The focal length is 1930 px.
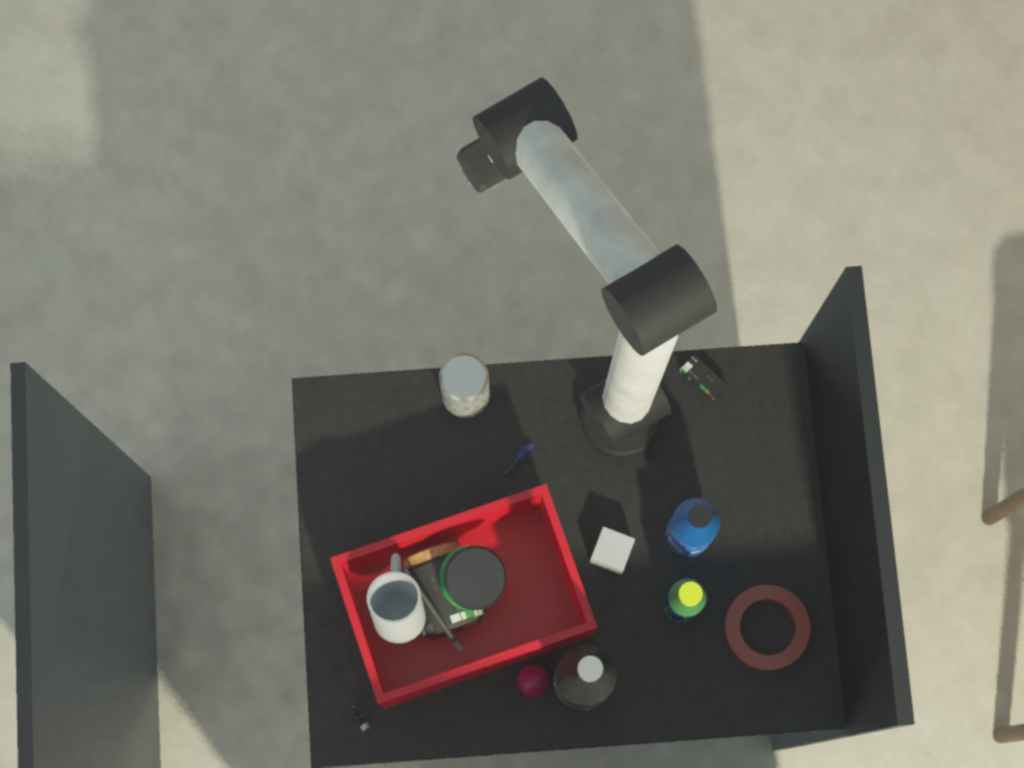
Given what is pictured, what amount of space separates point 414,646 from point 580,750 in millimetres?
807

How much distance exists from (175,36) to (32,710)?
5.183ft

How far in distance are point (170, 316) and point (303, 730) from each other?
2.568 ft

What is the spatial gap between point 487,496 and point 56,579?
599 millimetres

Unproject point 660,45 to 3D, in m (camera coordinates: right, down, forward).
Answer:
(0.278, -0.633, 3.616)

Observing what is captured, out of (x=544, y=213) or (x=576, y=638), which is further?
(x=544, y=213)

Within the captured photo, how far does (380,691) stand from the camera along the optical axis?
2497 mm

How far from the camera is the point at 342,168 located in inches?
140.31

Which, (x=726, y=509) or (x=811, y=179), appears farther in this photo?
(x=811, y=179)

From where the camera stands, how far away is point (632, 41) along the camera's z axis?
3.617m

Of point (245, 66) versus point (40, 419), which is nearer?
point (40, 419)

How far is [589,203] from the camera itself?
2096 millimetres

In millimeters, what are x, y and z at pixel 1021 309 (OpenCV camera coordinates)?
(925, -135, 3509)

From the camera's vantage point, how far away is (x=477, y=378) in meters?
2.583

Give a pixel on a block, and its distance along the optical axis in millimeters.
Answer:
[612, 550], 2611 millimeters

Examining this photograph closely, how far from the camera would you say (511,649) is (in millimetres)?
2509

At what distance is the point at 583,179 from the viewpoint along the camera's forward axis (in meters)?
2.120

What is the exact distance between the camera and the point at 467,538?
2.657 meters
